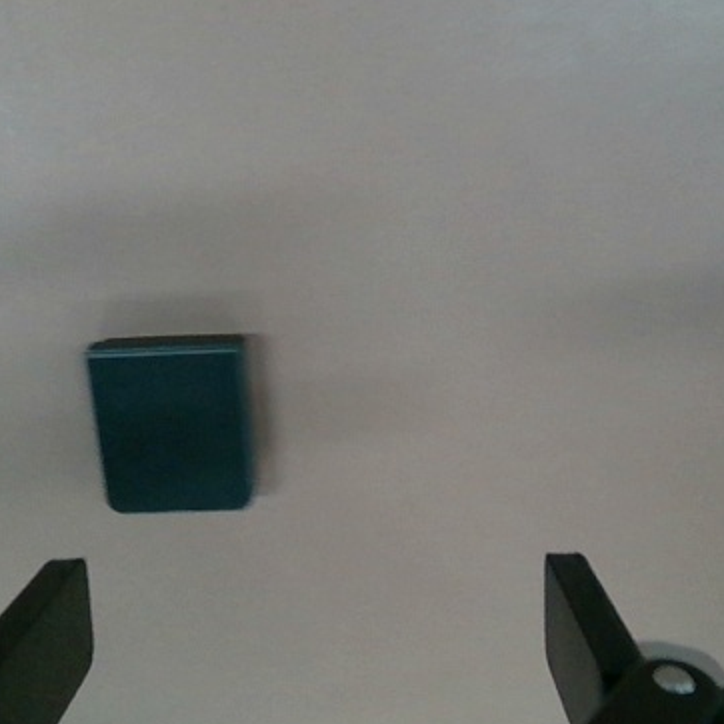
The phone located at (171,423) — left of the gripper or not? Yep.
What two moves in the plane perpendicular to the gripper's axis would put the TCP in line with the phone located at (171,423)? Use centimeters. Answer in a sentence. The gripper should go 7.7 centimetres left and 2.3 centimetres down.
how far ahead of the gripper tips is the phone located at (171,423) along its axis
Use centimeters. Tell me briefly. 18.7 centimetres from the fingertips.
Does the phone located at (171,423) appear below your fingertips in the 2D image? Nope.
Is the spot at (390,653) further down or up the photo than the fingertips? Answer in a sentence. In the photo, the spot at (390,653) appears further down.
